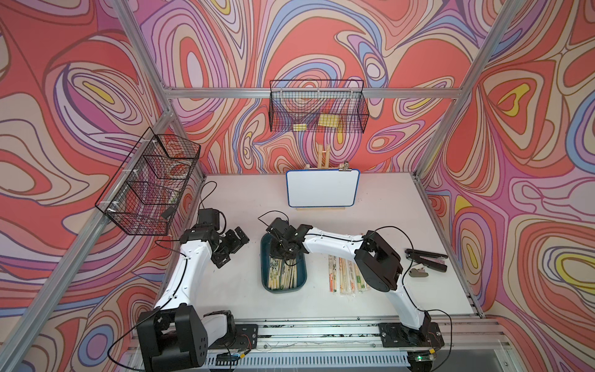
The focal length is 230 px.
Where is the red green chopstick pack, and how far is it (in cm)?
(343, 266), 90.2 cm
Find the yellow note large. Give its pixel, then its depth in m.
(326, 120), 0.913 m
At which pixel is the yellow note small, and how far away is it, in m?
(296, 127), 0.844 m
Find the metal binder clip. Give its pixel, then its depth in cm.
(344, 167), 88.3 cm
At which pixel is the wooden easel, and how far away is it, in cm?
(320, 167), 91.6 cm
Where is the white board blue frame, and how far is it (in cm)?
(315, 188), 96.4 cm
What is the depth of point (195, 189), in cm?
122.0
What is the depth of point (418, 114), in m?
1.01
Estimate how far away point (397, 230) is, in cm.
54.3
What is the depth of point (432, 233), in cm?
101.3
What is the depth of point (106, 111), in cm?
66.1
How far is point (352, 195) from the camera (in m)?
0.99
